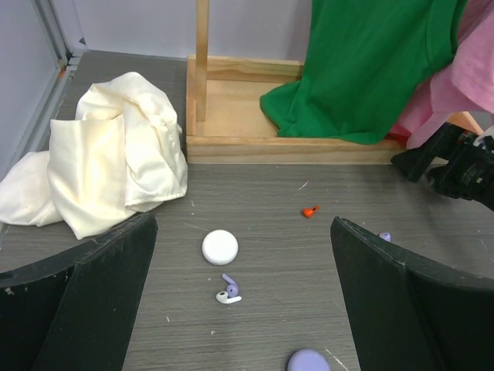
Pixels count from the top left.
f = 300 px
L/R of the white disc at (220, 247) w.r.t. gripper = left
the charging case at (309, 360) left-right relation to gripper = right
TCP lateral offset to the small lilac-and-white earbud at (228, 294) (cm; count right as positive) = -2
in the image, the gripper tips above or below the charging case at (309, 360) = above
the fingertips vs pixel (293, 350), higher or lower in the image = higher
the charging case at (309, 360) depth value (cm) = 34
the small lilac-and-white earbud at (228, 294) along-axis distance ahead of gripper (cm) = 6
